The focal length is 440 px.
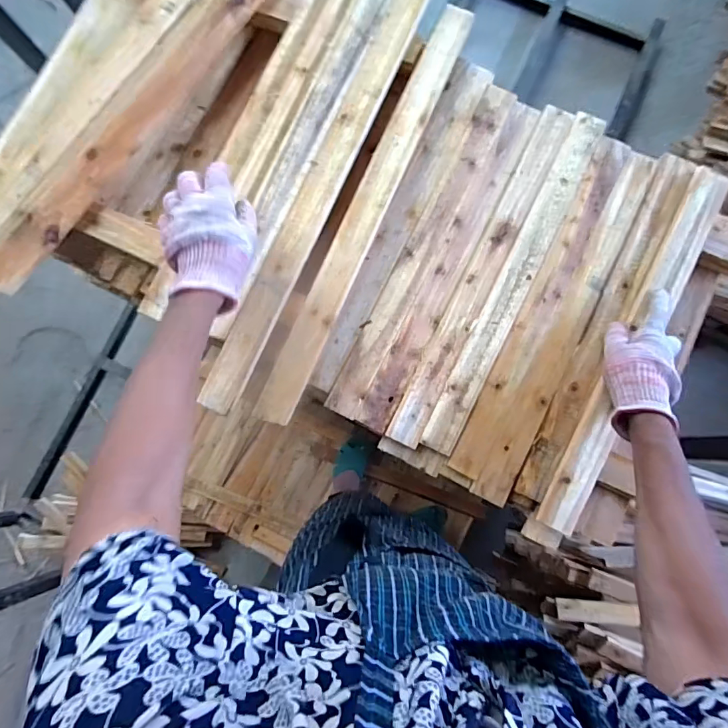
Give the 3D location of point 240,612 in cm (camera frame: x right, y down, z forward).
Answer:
(-8.1, 16.6, 29.2)

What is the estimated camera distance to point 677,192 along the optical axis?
565 millimetres

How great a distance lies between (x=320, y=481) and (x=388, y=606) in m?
1.095

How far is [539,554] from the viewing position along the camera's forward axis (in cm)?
110.9

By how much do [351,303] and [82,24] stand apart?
591mm

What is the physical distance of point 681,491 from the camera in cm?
40.2

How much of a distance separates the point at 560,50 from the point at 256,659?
8.894 ft

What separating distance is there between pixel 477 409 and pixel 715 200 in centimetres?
39.8

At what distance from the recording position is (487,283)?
1.862 feet

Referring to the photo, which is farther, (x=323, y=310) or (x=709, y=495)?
(x=709, y=495)

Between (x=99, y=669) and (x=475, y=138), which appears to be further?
(x=475, y=138)

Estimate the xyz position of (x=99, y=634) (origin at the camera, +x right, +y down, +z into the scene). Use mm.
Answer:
(-138, 142, 231)

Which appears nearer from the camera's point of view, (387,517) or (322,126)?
(322,126)

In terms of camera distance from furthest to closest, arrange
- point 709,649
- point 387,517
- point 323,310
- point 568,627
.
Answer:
point 568,627 > point 387,517 > point 323,310 > point 709,649

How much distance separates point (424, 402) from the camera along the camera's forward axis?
55.1 cm

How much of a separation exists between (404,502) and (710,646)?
3.581 ft

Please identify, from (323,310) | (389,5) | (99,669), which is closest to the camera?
(99,669)

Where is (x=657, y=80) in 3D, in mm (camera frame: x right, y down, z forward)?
(1436, -1379, 2147)

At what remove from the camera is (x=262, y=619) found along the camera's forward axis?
29.5 cm

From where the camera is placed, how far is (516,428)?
0.538m

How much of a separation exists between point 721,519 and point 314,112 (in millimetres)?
1232

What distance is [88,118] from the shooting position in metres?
0.597

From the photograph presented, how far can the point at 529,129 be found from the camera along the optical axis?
60.0 cm
